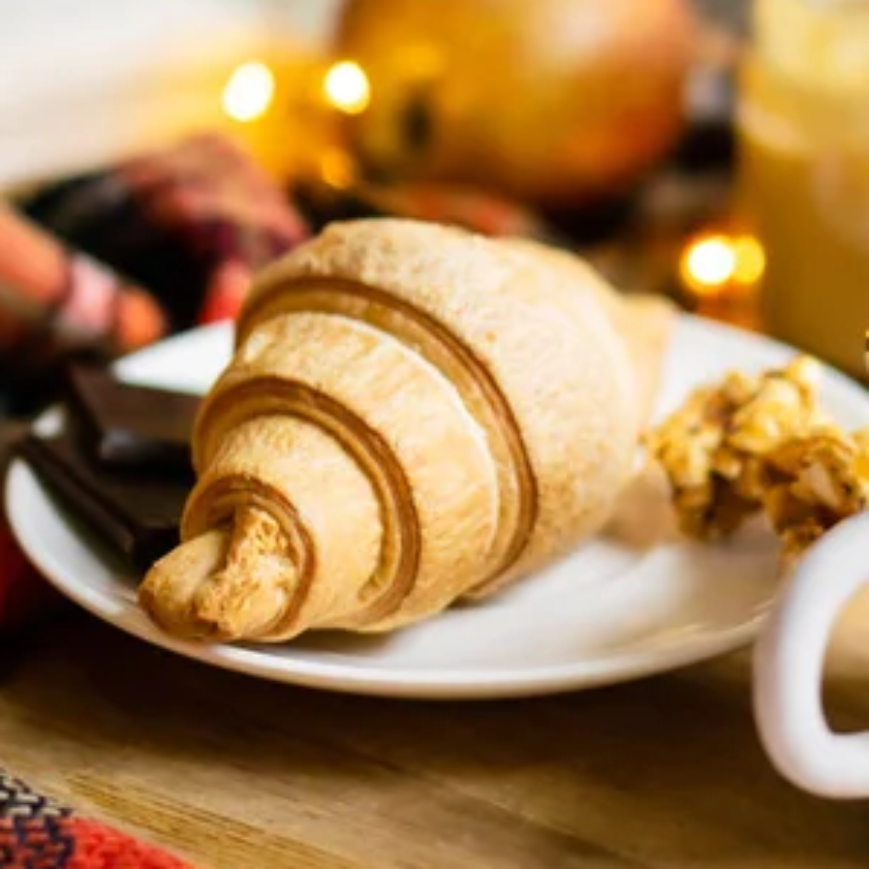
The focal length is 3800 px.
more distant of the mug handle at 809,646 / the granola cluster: the granola cluster
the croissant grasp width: 68 mm
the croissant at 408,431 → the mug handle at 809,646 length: 90 mm
